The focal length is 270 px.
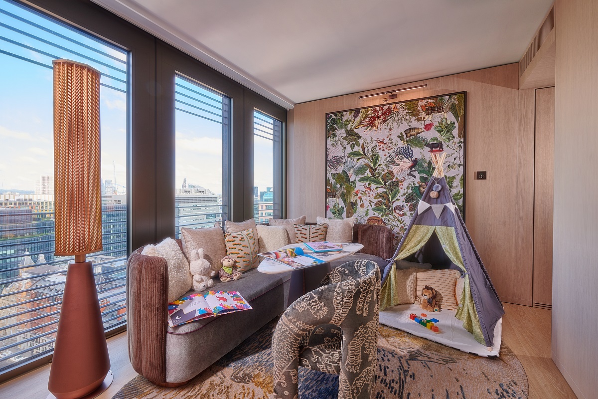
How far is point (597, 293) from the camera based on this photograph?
4.82 ft

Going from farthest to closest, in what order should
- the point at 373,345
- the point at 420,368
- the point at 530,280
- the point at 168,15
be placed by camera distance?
1. the point at 530,280
2. the point at 168,15
3. the point at 420,368
4. the point at 373,345

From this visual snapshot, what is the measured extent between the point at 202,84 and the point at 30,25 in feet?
4.70

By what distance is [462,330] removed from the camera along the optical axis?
7.67ft

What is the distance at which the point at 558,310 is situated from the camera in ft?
6.21

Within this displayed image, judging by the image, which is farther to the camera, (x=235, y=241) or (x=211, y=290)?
(x=235, y=241)

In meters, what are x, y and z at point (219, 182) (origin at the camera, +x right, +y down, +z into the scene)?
(-0.98, -0.21, 3.32)

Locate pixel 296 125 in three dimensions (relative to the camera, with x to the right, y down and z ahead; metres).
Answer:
(-0.05, -1.22, 4.44)

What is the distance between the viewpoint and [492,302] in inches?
92.9

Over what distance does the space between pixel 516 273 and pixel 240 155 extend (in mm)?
3580

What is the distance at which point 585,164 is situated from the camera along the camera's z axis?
5.22 feet

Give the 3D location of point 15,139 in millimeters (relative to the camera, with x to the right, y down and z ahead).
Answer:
(-1859, -391, 1758)

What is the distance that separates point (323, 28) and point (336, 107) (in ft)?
5.60

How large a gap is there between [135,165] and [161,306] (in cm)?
134

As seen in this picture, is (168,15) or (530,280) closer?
(168,15)

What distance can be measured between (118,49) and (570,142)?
3500 mm

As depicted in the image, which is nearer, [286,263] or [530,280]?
[286,263]

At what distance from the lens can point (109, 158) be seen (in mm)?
2236

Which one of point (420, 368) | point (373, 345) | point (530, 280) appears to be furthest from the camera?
point (530, 280)

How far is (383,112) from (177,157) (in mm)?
2717

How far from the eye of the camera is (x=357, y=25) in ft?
7.83

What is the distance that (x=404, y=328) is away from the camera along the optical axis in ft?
7.84

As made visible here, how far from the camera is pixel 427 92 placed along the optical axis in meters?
3.45
